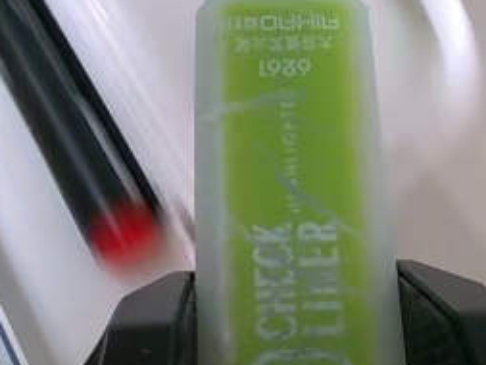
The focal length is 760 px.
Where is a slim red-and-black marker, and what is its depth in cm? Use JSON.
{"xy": [114, 216], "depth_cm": 18.7}
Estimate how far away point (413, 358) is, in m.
0.082
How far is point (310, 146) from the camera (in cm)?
9.4
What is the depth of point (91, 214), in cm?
18.8
